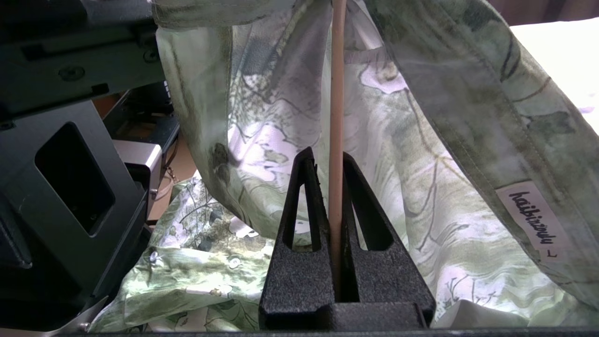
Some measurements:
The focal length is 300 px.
**Question:** At what distance from the camera does point <567, 58> appear?
A: 52.9cm
B: 346.7cm
C: 185.2cm
D: 99.0cm
**Answer:** A

**Question:** Say whether point <100, 155> is located less than 90cm from the camera that shot this.
A: No
B: Yes
**Answer:** B

**Question:** What depth would a depth sensor at the camera report for point <133, 296>?
A: 68.6cm
B: 6.8cm
C: 14.7cm
D: 31.8cm
**Answer:** D

**Question:** Where along the depth axis is point <99, 217>, counting from the camera?
A: 10.7cm
B: 20.6cm
C: 39.8cm
**Answer:** C

